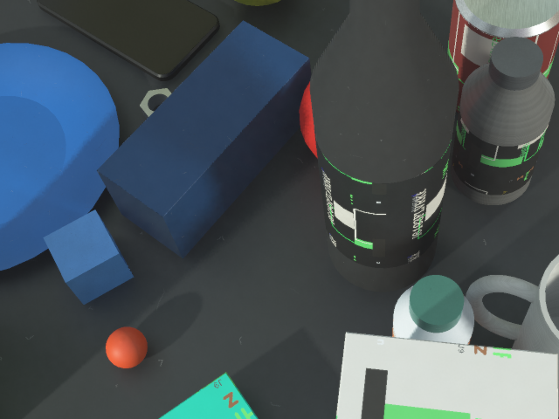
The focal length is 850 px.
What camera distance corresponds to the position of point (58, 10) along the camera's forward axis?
2.365 ft

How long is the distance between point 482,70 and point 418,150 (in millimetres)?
129

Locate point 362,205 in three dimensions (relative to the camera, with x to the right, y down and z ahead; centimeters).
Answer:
(4.6, -0.2, 47.6)

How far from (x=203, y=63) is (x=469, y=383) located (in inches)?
12.53

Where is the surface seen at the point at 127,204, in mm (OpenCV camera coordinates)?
(-105, -3, 591)

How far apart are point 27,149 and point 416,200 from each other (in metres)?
0.33

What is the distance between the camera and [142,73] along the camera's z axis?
69.0 centimetres

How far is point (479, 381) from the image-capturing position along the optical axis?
0.39 metres

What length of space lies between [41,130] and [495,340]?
378 mm

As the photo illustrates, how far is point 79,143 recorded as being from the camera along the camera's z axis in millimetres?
653

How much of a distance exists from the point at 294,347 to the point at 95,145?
0.22 metres

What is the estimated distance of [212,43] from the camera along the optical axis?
69.8cm

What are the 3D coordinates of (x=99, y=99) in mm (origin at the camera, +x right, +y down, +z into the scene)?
(-141, -86, 665)

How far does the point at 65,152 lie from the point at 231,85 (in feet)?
0.50

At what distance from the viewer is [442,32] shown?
0.68 m

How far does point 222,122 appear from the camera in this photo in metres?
0.58

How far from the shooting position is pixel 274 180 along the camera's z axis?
63.1cm

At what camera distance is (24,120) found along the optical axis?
67.5cm
